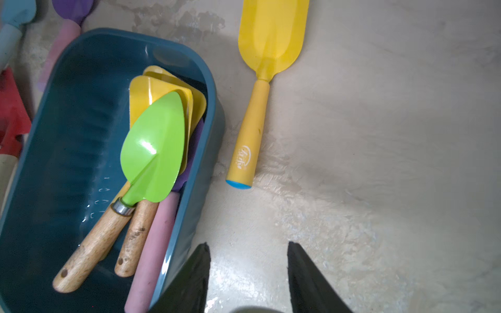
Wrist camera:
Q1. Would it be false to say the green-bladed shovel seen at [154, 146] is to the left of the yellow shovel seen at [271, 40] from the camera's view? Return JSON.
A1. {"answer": "no"}

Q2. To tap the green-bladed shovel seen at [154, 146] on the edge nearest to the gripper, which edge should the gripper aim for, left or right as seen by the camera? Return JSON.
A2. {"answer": "right"}

